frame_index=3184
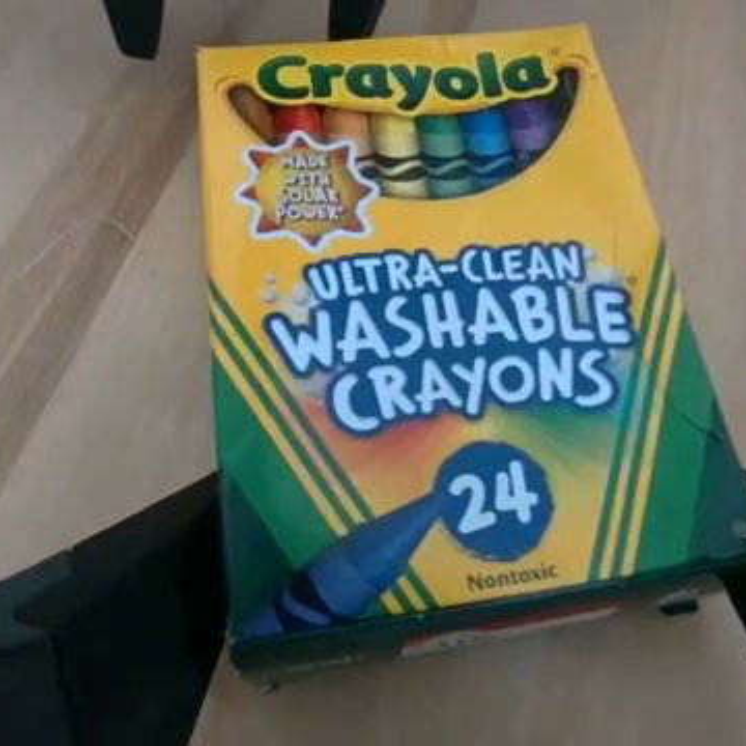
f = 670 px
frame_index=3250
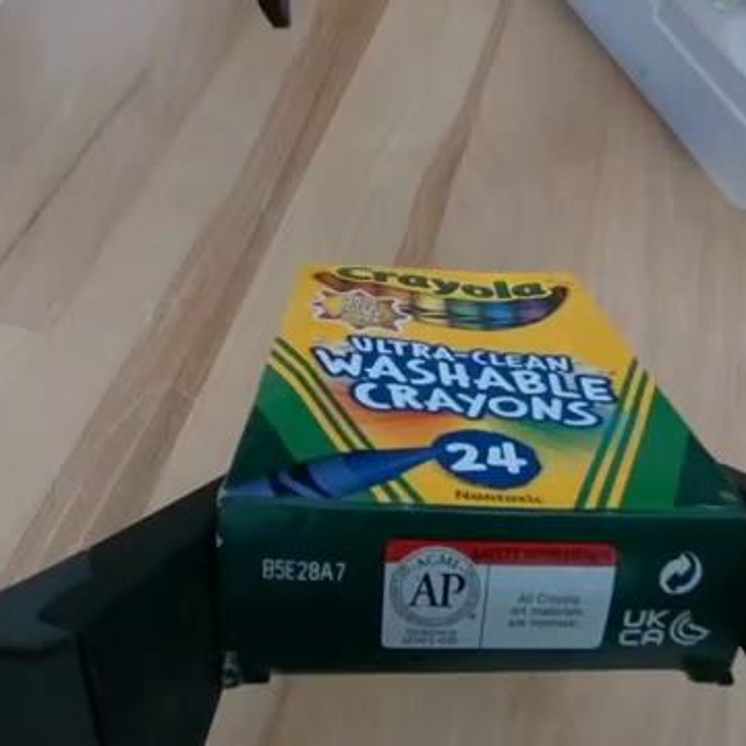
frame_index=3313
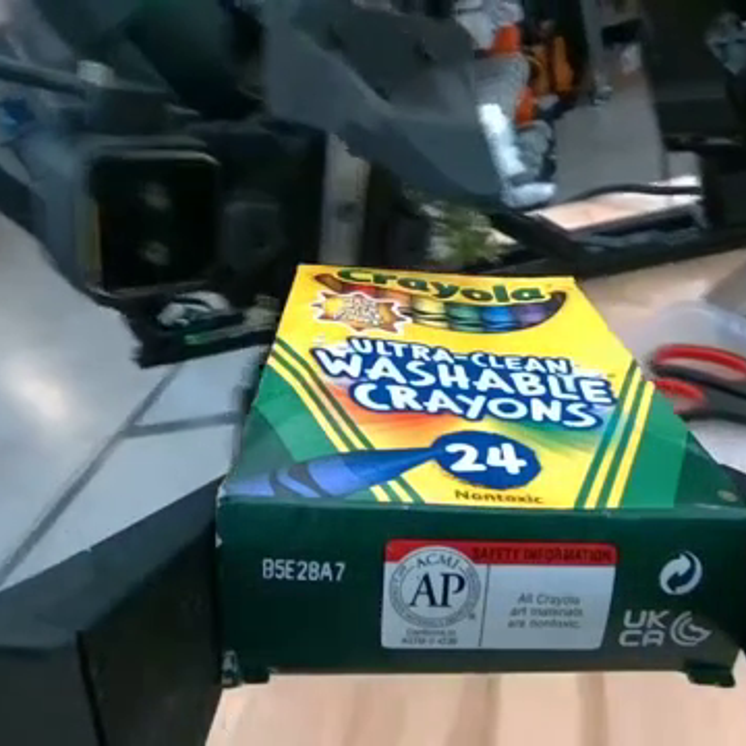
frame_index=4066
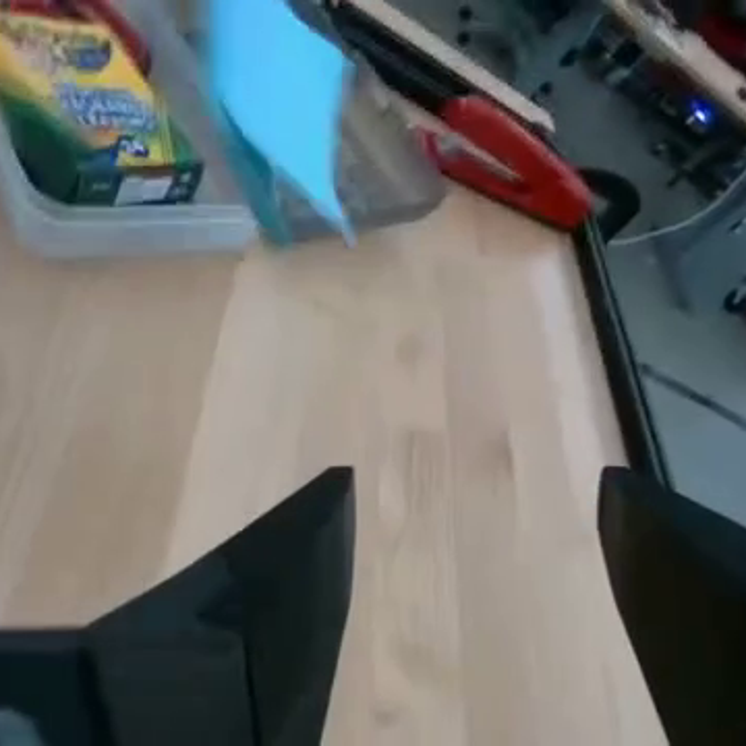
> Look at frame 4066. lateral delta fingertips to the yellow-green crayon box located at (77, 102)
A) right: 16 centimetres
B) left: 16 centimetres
B)
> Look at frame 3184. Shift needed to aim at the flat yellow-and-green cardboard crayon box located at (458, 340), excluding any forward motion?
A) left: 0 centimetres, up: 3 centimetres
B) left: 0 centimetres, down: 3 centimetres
A)
